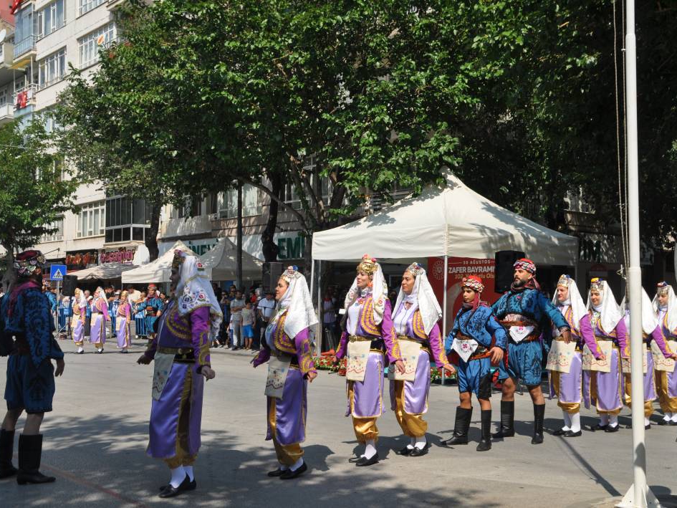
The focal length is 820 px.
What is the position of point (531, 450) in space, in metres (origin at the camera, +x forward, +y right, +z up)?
(8.71, 2.05, -2.09)

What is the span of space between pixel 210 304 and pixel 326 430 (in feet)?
11.5

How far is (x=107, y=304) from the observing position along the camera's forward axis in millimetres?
25807

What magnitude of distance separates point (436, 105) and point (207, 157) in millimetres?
6240

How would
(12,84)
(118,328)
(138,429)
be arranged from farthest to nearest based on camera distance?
1. (12,84)
2. (118,328)
3. (138,429)

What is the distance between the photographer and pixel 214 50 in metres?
19.6

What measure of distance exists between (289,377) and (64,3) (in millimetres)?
46543

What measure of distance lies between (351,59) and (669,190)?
9204 mm

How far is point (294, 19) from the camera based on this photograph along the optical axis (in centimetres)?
1887

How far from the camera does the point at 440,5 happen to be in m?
19.6

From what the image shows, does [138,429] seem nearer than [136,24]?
Yes

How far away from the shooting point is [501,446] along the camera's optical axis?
8889 millimetres

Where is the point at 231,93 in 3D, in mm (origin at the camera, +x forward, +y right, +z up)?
(19374, -2521, 3790)

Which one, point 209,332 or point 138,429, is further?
point 138,429

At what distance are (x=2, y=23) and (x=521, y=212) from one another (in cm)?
5875

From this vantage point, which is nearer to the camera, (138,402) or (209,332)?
(209,332)

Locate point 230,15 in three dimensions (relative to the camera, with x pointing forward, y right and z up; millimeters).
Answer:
(19296, -2544, 5611)

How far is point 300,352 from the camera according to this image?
7.20m

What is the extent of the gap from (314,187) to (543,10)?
18.1m

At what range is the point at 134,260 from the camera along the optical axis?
38.8m

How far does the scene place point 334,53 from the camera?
762 inches

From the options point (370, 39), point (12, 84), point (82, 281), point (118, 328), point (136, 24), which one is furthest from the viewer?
point (12, 84)

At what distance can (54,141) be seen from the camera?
1668 inches
